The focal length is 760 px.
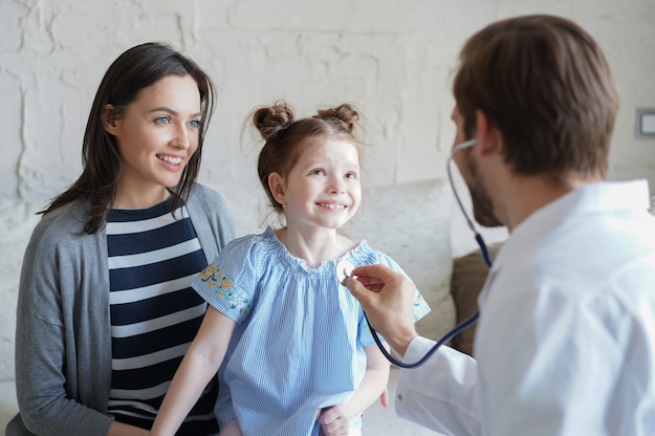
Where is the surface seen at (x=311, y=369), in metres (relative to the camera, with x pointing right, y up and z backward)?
(-0.03, -0.28, -1.39)

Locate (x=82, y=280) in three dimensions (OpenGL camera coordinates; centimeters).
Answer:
(-48, -12, -148)

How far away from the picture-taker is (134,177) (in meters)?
1.56

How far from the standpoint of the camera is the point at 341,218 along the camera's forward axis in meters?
1.41

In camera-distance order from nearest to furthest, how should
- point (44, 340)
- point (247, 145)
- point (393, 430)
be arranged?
point (44, 340) < point (393, 430) < point (247, 145)

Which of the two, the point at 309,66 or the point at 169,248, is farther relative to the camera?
the point at 309,66

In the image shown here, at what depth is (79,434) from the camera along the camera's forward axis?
1455mm

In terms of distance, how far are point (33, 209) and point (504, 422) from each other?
162cm

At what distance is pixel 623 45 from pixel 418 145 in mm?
837

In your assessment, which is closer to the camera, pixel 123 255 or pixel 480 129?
pixel 480 129

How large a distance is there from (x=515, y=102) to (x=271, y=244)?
677 mm

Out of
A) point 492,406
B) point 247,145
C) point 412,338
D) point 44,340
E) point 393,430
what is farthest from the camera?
point 247,145

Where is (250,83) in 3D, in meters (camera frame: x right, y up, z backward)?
(-0.24, 0.42, -2.39)

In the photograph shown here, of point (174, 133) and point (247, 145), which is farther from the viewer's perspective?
point (247, 145)

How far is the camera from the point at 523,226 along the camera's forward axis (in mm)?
895

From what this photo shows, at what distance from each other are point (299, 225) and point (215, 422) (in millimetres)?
475

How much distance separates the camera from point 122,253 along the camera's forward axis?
60.3 inches

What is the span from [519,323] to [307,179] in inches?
26.2

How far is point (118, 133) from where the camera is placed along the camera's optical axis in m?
1.53

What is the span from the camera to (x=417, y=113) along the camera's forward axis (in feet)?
8.41

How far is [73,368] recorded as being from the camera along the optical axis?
1.50 m

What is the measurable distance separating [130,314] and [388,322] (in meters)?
0.57

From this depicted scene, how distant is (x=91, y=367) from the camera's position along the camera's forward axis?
1.51 meters
